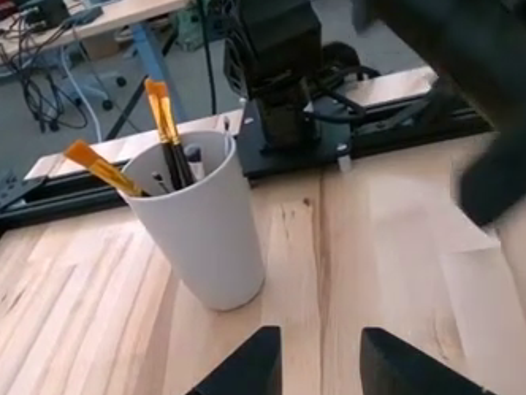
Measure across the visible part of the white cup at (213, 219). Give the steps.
True span ~ 7.2 cm
Edge pixels: (152, 238), (251, 208)
Span in the image = sqrt((251 - 152)**2 + (238 - 208)**2) = 103 px
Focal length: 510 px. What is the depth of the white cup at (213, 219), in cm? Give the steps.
Distance from the camera = focal length * true span / span in the image = 510 * 7.2 / 103 = 35.7 cm
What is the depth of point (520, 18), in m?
0.22
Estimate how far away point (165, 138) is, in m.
0.36
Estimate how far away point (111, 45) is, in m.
3.62
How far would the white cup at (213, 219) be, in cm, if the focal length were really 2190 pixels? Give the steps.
Distance from the camera = focal length * true span / span in the image = 2190 * 7.2 / 103 = 153.1 cm
